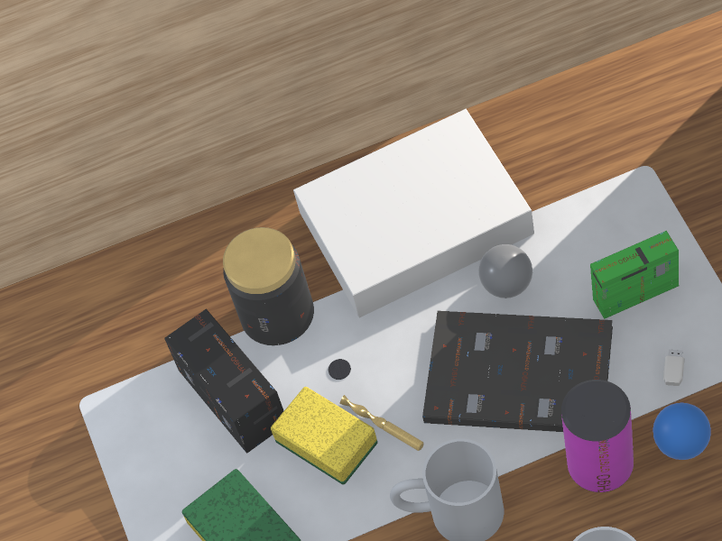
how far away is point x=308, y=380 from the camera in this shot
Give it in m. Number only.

2.16

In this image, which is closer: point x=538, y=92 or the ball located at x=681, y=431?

ball located at x=681, y=431

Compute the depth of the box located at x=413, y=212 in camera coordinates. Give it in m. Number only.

2.19

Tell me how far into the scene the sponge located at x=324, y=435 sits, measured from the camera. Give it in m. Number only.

2.08

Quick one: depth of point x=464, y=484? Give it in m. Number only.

2.06

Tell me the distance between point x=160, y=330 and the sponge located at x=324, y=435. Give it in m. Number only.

0.24

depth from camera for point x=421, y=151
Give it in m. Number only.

2.23

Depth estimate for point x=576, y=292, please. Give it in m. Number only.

2.17

